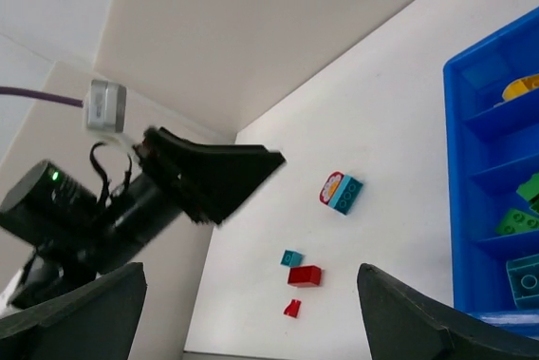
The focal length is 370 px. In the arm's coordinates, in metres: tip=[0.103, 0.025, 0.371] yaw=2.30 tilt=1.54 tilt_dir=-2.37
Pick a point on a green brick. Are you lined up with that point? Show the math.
Green brick: at (516, 220)
Where the gripper would land, going straight down: below the image
Offset right in the image ≈ 0.019 m
Offset up in the image ≈ 0.170 m
Image right, in the arm's axes = (cos(yaw), sin(yaw)) = (cos(2.30), sin(2.30)) = (-0.666, 0.746)
Image up, in the arm's axes = (-sin(yaw), cos(yaw)) = (-0.746, -0.666)
Move = offset right * image right + offset up * image up = 0.019 * (-0.666, 0.746) + 0.170 * (-0.746, -0.666) = (-0.139, -0.099) m
New position = tip + move = (0.103, 0.025) + (-0.139, -0.099) = (-0.036, -0.074) m
Distance to move = sqrt((-0.139)^2 + (-0.099)^2) = 0.171 m
Lined up (within 0.02 m)? 0.171 >= 0.02, so no
